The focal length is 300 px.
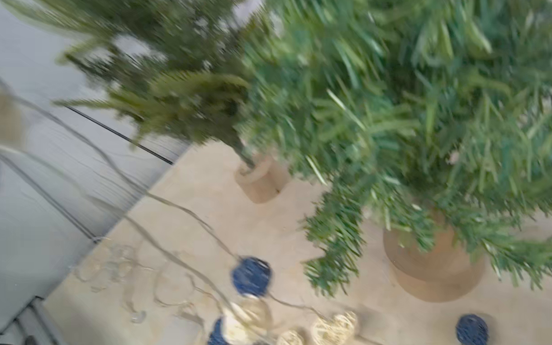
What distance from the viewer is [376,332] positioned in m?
0.304

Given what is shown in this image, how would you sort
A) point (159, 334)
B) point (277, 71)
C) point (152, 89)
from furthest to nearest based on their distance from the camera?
1. point (159, 334)
2. point (152, 89)
3. point (277, 71)

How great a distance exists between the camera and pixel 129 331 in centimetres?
48.5

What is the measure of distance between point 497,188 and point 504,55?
0.074 meters

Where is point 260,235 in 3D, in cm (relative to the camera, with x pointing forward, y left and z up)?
(47.9, 2.0, -9.3)

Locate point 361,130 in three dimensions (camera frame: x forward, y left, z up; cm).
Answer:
(14.2, -4.1, 1.8)

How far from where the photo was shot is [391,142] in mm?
144

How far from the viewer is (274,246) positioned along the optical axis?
0.453 meters

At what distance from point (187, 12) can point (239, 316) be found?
34.3cm

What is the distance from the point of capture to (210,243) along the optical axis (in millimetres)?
524

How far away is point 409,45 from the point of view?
0.416 ft

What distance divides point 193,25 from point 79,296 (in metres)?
0.490

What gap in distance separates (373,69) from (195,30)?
0.991 ft

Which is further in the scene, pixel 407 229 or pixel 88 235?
pixel 88 235

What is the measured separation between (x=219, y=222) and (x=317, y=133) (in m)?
0.417

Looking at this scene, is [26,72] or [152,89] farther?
[26,72]

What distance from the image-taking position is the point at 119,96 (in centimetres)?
36.2

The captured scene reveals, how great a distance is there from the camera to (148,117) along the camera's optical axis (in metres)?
0.378

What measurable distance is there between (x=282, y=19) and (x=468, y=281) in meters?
0.278

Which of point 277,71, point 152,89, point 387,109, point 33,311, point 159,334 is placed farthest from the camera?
point 33,311

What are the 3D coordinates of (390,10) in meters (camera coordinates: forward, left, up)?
(0.120, -0.046, 0.061)

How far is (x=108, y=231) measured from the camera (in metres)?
0.738

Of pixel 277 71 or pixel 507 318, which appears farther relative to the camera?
pixel 507 318
